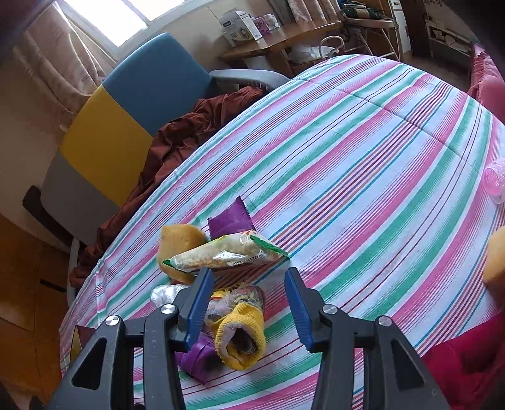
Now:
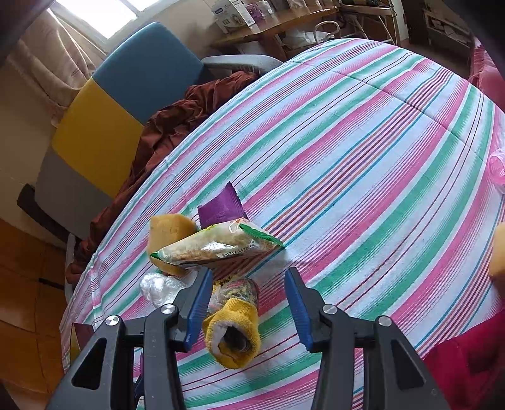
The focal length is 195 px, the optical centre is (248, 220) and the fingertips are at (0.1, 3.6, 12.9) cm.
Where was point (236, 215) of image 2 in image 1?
[245, 227]
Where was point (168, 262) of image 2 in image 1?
[179, 269]
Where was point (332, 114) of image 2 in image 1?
[335, 133]
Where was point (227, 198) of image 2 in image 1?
[236, 211]
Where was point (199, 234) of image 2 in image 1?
[210, 243]
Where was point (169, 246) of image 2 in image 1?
[182, 254]
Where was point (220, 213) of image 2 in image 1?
[230, 225]
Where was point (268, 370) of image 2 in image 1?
[272, 372]
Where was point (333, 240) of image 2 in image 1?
[334, 251]
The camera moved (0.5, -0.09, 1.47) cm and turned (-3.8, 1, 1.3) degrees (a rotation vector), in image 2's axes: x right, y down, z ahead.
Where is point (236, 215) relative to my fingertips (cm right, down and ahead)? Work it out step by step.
Match in image 1: (245, 227)
Lens distortion: small
Without the rotation = (245, 227) rotated by (3.8, -1, -1.3) degrees = (242, 214)
Disparity in x = 242 - 236 = 6 px, too small to triangulate
Estimated depth ≈ 18.4 cm
Right of the camera = (x - centre x) · depth / focal length = (236 - 248) · 18.4 / 195 = -1.1 cm
Down from the camera = (y - centre y) · depth / focal length = (215 - 220) · 18.4 / 195 = -0.5 cm
Offset = (right, down, depth) - fingertips = (-1.1, -0.5, 18.4) - (0.1, 3.6, 12.9) = (-1.2, -4.1, 5.5) cm
If I closed now, would that point be between the fingertips? no
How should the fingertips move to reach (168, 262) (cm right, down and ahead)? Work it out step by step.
Match in image 1: (179, 269)
Lens distortion: too large to triangulate
Estimated depth ≈ 16.7 cm
Right of the camera ≈ -7.5 cm
Down from the camera ≈ 3.9 cm
Offset = (right, down, depth) - fingertips = (-7.5, 3.9, 16.7) - (0.1, 3.6, 12.9) = (-7.6, 0.3, 3.8) cm
If I closed now, would that point be between the fingertips? no
